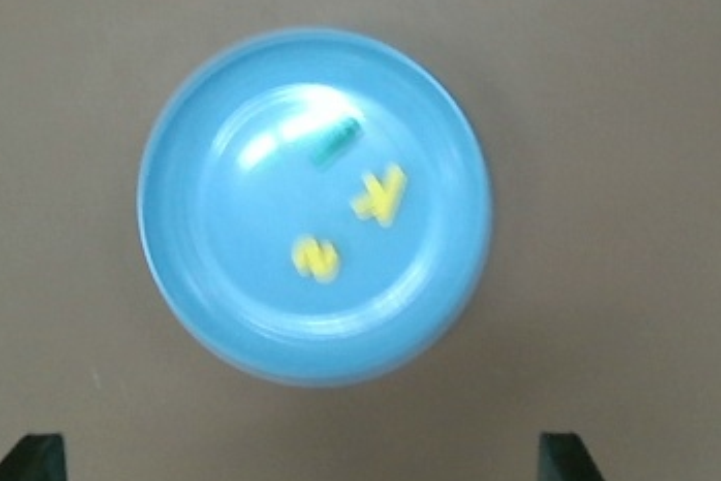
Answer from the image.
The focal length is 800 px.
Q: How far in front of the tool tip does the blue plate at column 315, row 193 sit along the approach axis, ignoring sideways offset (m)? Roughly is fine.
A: 0.30
